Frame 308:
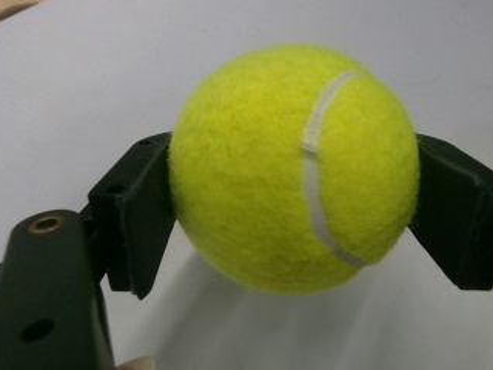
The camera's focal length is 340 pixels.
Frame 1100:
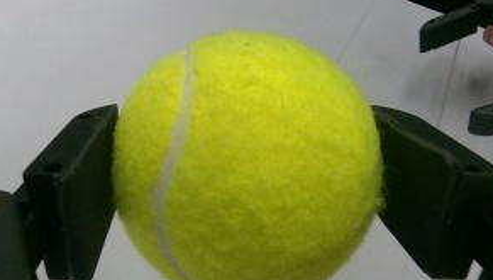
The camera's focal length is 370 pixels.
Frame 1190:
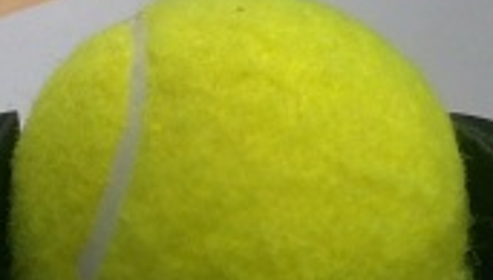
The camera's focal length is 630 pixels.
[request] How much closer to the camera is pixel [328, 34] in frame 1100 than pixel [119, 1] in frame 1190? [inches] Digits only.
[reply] 3.2
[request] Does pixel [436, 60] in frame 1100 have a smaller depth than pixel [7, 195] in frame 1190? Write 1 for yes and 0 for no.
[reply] 0
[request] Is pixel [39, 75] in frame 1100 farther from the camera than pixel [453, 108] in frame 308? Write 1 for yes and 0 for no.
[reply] 1
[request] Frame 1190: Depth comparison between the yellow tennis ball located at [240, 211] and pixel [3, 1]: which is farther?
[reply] pixel [3, 1]
